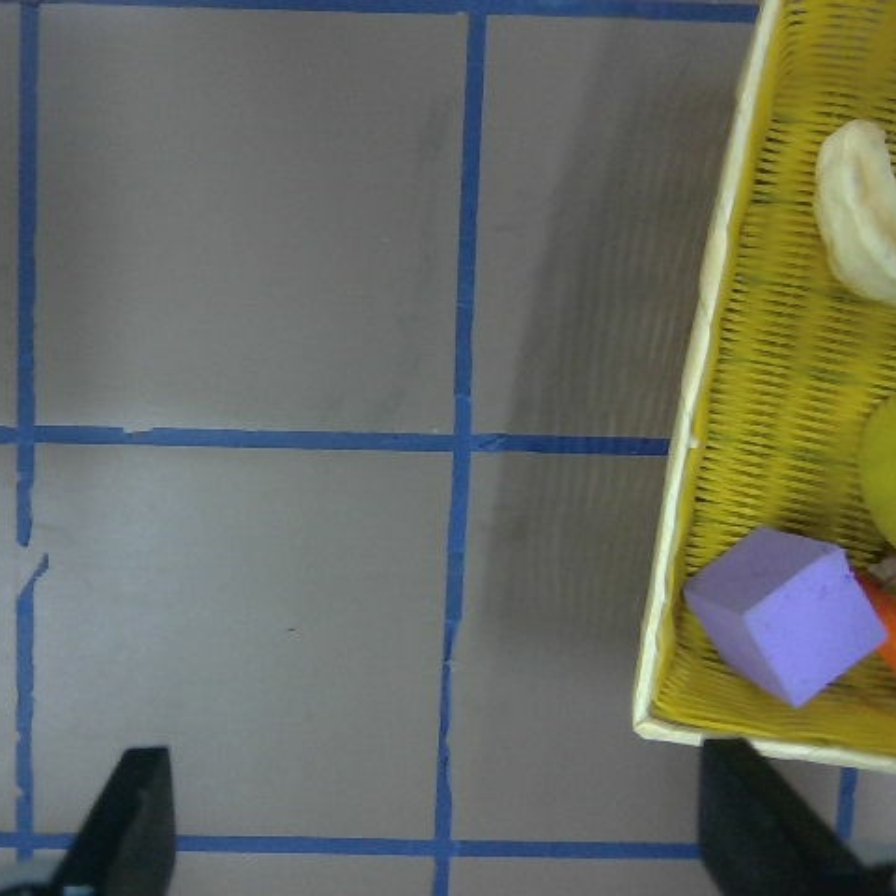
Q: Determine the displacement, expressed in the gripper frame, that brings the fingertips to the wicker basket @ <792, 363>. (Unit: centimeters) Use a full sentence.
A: Using the gripper's own axes, the move from the fingertips to the wicker basket @ <792, 363> is 22.5 centimetres to the right, 7.5 centimetres up and 32.8 centimetres forward.
